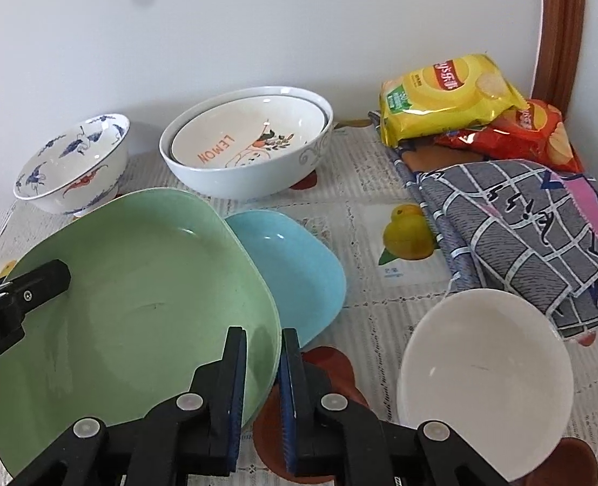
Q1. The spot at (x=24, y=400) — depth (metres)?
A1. 0.113 m

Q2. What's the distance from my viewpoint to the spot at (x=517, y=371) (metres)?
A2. 0.205 m

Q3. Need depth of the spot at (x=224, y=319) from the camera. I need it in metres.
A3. 0.143 m

